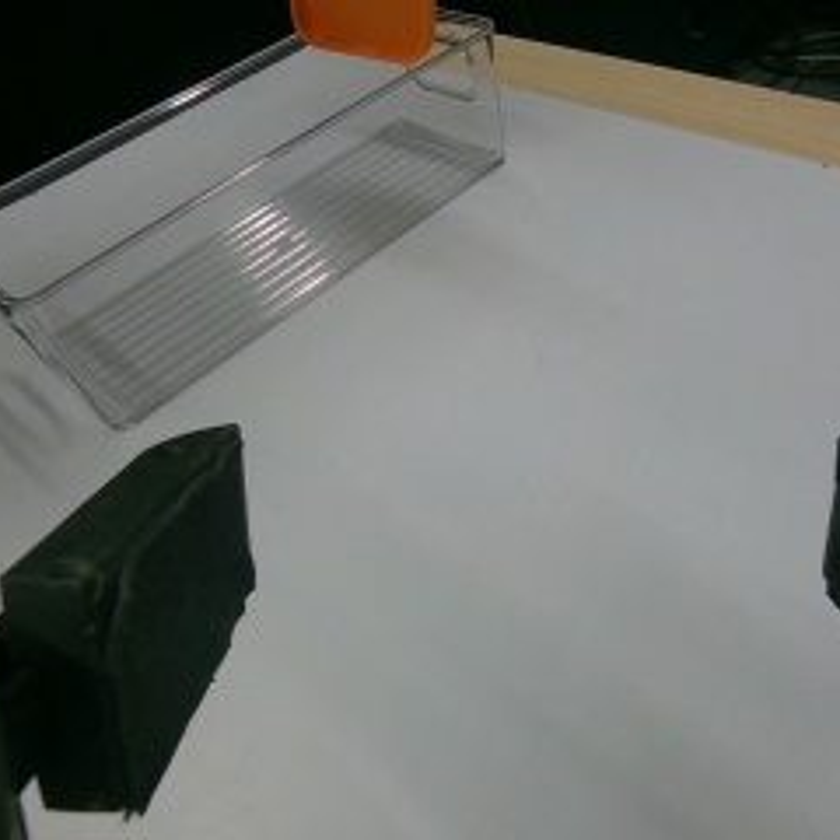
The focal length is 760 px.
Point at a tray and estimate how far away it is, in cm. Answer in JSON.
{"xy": [145, 253], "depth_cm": 29.6}
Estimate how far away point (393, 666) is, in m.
0.232
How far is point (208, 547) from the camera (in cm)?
8.4
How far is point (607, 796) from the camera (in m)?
0.198
